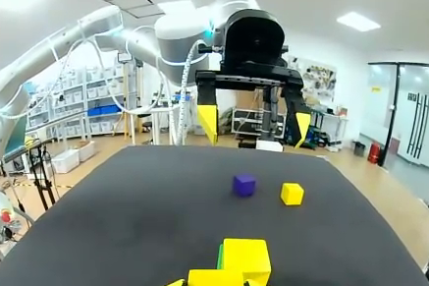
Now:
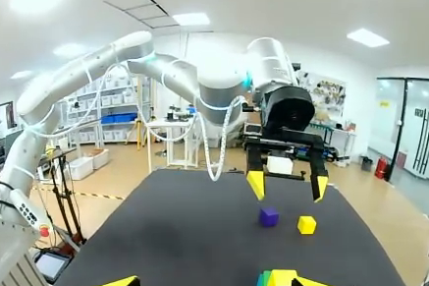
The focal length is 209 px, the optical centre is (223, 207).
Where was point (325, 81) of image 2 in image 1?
[315, 65]
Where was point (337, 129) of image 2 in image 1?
[328, 114]
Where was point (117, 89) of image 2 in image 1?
[102, 81]
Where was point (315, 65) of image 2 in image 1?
[305, 50]
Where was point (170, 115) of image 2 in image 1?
[154, 102]
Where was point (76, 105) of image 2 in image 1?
[61, 98]
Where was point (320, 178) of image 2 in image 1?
[300, 115]
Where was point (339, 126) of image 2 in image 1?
[330, 111]
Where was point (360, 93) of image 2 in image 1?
[351, 79]
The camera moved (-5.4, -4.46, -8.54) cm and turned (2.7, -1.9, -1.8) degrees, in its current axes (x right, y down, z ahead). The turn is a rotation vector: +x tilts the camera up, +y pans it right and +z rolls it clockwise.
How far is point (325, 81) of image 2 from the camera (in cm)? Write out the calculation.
Same point in image 1: (315, 65)
Lens distortion: too large to triangulate
Depth ≈ 339.4 cm
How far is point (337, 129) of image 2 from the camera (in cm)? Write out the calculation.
Same point in image 1: (328, 114)
Lens distortion: too large to triangulate
Depth ≈ 356.7 cm
